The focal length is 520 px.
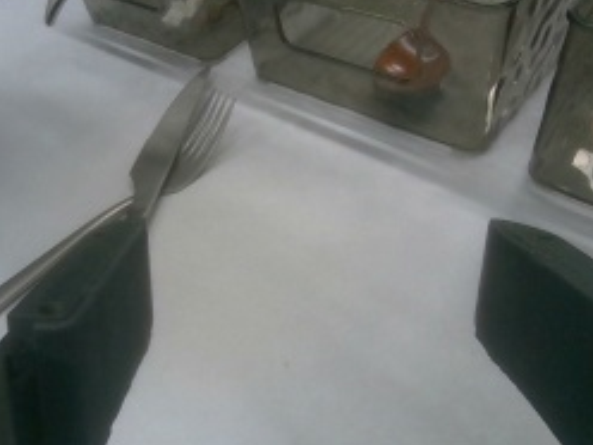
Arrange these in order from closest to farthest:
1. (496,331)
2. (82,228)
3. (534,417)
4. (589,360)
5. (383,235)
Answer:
(589,360) → (496,331) → (534,417) → (383,235) → (82,228)

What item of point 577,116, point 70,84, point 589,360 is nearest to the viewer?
point 589,360

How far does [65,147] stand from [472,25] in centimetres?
23.2

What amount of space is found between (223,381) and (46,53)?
31.5cm

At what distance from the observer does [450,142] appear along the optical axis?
0.834ft

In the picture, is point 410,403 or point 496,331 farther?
point 410,403

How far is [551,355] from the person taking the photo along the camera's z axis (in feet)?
0.274

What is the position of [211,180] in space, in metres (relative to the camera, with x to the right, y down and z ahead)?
(-0.044, -0.022, 0.268)

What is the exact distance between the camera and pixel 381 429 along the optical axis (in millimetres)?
178

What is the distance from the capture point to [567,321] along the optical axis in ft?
0.260

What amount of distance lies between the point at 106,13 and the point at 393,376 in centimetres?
34.1

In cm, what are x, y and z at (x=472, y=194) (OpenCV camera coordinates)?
(7.9, -1.2, 23.9)

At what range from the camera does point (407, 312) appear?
20.5cm

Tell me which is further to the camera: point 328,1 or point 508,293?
point 328,1

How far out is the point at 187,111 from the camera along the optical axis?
0.297 meters

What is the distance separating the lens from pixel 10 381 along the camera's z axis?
64 millimetres

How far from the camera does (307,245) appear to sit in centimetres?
23.3

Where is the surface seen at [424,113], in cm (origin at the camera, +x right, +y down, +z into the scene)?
(6.1, -5.2, 25.2)

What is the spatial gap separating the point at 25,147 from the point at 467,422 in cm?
28.5

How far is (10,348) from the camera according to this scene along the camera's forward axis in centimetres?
6.7

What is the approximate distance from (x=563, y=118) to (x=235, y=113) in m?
0.171

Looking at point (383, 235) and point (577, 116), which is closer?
point (577, 116)

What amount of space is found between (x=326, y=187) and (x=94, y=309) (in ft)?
0.625
